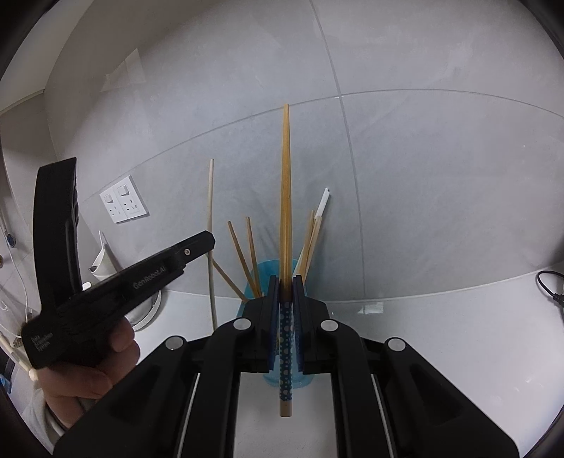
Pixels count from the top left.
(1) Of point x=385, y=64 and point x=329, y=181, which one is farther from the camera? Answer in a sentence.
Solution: From the camera's viewpoint, the farther of point x=329, y=181 and point x=385, y=64 is point x=329, y=181.
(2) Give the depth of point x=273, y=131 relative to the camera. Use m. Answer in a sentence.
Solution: The distance from the camera to point x=273, y=131 comes out to 0.24m.
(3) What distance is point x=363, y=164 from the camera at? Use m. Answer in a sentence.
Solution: The z-distance from the camera to point x=363, y=164 is 0.23m.
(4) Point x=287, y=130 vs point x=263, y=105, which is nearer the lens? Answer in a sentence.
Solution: Of point x=287, y=130 and point x=263, y=105, the lower depth value goes to point x=287, y=130.
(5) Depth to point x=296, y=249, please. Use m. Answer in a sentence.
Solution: Point x=296, y=249 is at a depth of 0.33m.
